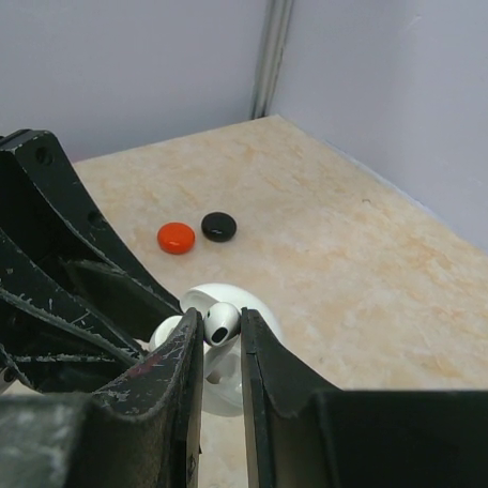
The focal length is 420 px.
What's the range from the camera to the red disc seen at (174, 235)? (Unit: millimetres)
That's 541 millimetres.
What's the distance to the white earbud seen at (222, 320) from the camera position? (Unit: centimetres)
13.9 centimetres or so.
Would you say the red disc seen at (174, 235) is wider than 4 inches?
no
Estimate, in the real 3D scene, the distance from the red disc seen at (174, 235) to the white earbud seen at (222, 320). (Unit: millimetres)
Just about 413 millimetres.
